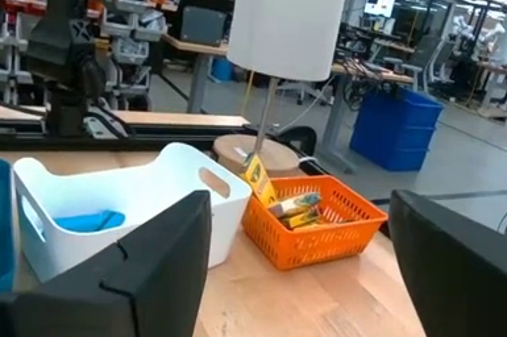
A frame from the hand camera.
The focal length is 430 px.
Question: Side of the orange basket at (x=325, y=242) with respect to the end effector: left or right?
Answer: Right, as far as I can tell.

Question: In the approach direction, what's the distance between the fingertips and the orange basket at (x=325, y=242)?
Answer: Looks like 29.3 cm.

